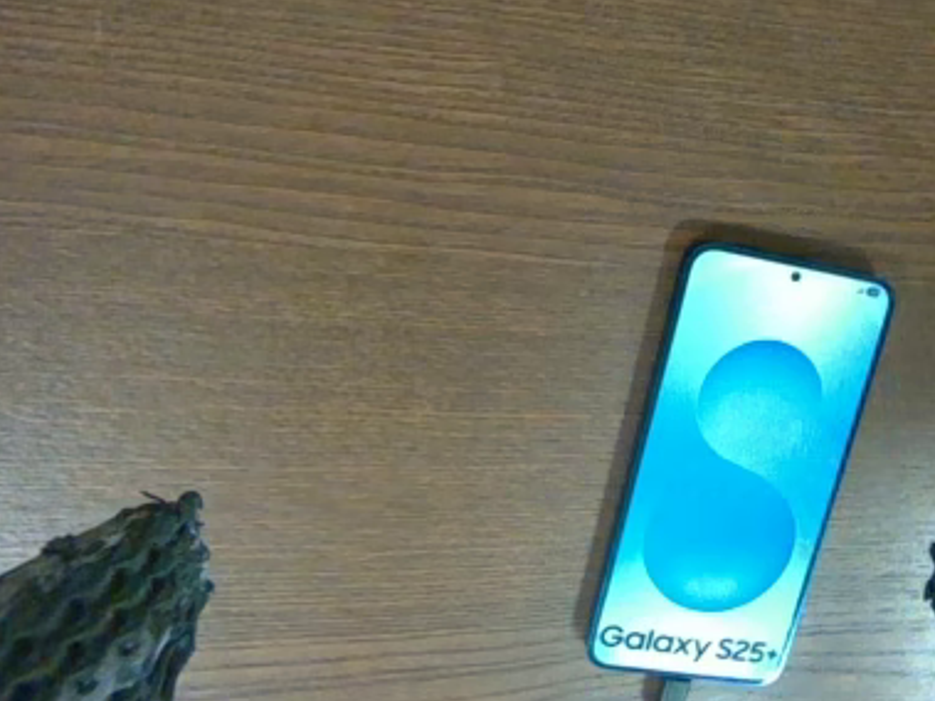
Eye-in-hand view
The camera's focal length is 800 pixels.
Please say if the phone near x=773, y=341 is on the left or right of the tool.
Answer:
right
remaining end effector advance to the phone near x=773, y=341? In millimetres, please.
Answer:
161
